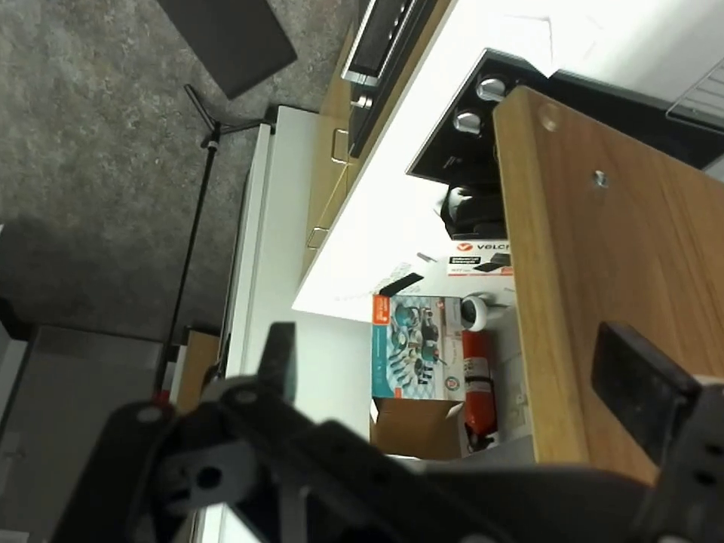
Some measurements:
Question: What's the camera depth reading for the point at (580, 360)? Tell me briefly.
Answer: The camera sees the point at (580, 360) at a depth of 175 mm.

Question: What's the depth of the red fire extinguisher seen at (479, 376) in this frame? Tell me briefly.
Answer: The red fire extinguisher seen at (479, 376) has a depth from the camera of 1485 mm.

Question: The cookware box seen at (417, 347) — depth? Tell me briefly.
Answer: The z-distance from the camera to the cookware box seen at (417, 347) is 1452 mm.

Question: What depth does the camera see the point at (621, 49) at? Tell me briefly.
Answer: Along the camera's viewing axis, the point at (621, 49) is 817 mm out.

Question: So how far away from us is the white countertop seen at (369, 241) in this picture? Tell me briefly.
Answer: The range from the camera to the white countertop seen at (369, 241) is 1308 mm.

